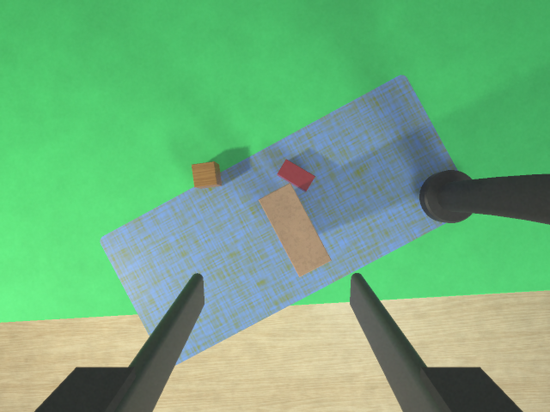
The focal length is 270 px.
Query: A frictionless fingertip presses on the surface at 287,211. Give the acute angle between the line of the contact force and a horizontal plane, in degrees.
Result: Approx. 90 degrees
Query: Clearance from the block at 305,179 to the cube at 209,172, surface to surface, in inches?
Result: Approx. 3.9 in
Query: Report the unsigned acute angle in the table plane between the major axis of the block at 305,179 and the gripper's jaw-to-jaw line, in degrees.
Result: Approx. 31 degrees
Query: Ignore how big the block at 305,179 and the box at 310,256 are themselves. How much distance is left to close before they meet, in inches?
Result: Approx. 0.7 in
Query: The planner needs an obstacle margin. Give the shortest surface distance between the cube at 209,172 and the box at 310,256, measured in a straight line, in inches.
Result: Approx. 3.5 in
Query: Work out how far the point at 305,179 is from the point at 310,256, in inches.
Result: Approx. 8.4 in
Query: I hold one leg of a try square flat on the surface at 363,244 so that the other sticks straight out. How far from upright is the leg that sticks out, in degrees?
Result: Approx. 0 degrees
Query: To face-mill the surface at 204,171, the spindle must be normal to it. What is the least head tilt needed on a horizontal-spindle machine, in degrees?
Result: Approx. 90 degrees
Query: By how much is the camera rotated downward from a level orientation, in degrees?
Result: Approx. 88 degrees
